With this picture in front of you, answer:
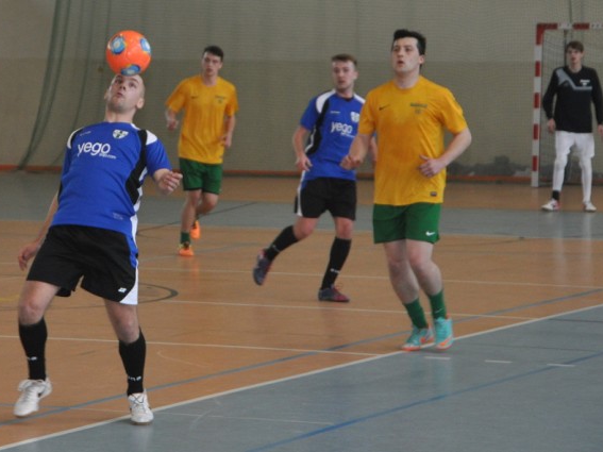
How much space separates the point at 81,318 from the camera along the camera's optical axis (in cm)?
1731

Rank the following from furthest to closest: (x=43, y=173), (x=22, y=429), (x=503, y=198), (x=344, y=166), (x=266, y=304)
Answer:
1. (x=43, y=173)
2. (x=503, y=198)
3. (x=266, y=304)
4. (x=344, y=166)
5. (x=22, y=429)

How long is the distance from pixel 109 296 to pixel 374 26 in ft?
112

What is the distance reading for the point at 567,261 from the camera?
23.5m

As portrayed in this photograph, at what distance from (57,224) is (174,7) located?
3557 cm

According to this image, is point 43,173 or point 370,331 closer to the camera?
point 370,331

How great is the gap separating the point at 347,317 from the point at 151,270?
5158 millimetres

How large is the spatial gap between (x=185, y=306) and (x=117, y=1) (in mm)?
29019

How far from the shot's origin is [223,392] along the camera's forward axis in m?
12.6

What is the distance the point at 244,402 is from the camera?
1218 cm

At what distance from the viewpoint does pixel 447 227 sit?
30.0 metres

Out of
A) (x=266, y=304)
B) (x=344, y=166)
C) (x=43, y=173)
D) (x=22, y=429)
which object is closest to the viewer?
(x=22, y=429)

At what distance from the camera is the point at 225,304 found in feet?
61.2

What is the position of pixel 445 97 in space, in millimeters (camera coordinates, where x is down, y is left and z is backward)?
(-794, -886, -14974)

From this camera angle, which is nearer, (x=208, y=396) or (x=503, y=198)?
(x=208, y=396)

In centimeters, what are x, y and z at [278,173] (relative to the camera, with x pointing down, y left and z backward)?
(-100, 45, -4670)

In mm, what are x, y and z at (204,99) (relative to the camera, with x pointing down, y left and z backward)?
(-1360, 1040, -26065)

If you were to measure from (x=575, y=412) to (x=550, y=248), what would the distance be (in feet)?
45.1

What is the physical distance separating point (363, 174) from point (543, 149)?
3907mm

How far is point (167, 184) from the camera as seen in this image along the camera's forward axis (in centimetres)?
1127

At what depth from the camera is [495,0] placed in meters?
43.9

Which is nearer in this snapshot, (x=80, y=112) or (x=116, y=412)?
(x=116, y=412)

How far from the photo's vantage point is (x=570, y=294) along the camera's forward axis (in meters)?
19.5
